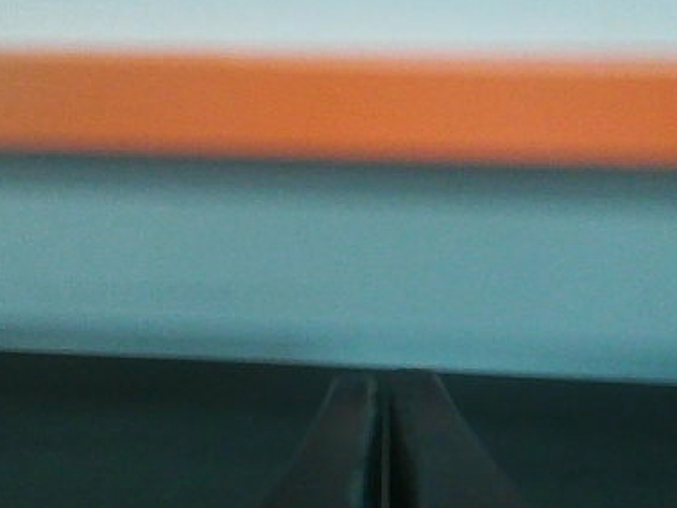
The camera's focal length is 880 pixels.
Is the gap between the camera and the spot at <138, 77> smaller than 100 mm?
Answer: No
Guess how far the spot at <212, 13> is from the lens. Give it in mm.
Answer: 214
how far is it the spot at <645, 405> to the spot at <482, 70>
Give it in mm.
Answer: 731
